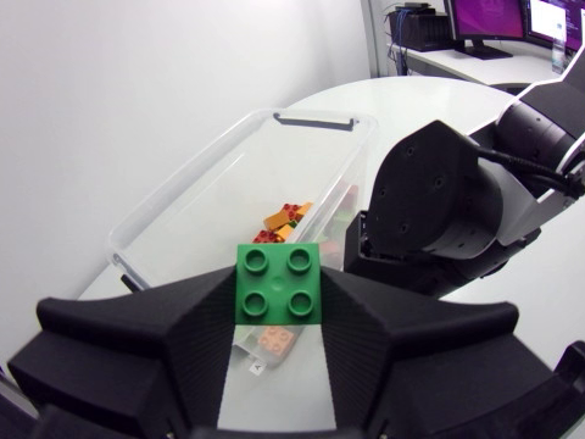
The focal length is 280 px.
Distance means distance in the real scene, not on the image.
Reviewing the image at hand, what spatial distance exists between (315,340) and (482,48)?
1629mm

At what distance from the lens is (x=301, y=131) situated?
0.36 metres

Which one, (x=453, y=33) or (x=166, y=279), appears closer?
(x=166, y=279)

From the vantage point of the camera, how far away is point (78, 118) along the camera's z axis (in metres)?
0.35

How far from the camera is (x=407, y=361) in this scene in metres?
0.04

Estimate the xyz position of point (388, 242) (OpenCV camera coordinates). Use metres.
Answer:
(0.054, 0.013, 0.149)

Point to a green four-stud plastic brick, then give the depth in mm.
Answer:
[279, 283], 100 mm

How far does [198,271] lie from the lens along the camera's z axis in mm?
338

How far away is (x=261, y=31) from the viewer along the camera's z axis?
65.2 centimetres

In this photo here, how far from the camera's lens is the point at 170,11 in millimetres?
415

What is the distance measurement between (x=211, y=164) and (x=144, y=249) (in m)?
0.13

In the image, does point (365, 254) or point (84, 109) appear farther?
point (84, 109)

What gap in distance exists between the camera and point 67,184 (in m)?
0.37

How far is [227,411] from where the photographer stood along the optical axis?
25.7 centimetres

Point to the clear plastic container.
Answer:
(185, 183)

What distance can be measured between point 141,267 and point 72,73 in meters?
0.37

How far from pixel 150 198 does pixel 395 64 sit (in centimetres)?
151.7

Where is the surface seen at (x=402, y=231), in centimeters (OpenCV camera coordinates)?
(5.8, 0.7, 13.8)

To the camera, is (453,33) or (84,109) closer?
(84,109)
